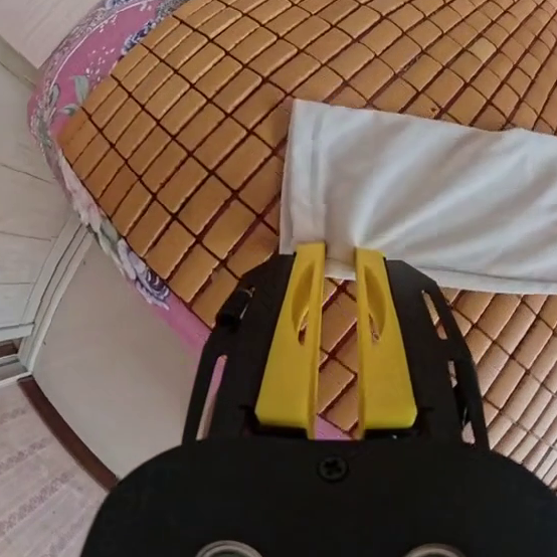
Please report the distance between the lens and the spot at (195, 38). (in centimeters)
24.6 centimeters
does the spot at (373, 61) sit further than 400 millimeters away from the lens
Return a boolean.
false
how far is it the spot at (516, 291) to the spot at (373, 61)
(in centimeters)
27.5 centimeters
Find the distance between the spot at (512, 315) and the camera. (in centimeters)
21.4 centimeters
